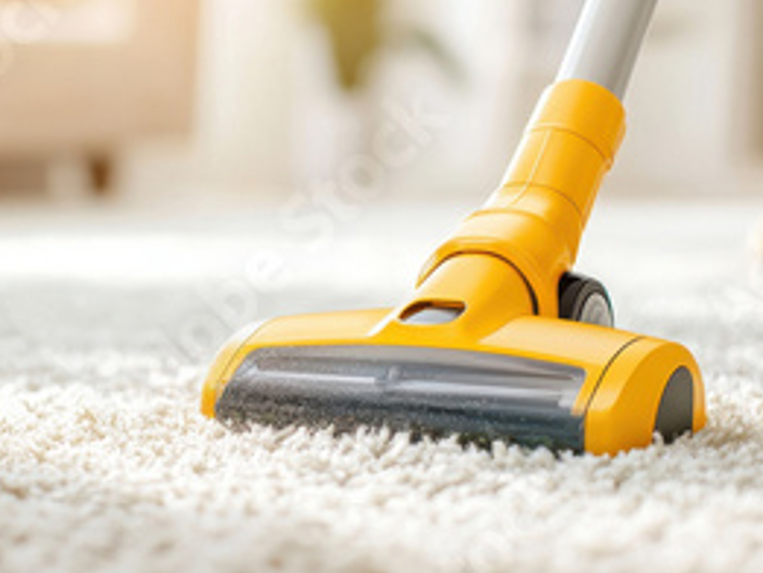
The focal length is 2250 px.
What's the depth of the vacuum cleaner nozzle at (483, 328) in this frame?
1.35 m.

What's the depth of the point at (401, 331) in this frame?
1.36 m.

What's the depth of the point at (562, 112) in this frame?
1.45 m.

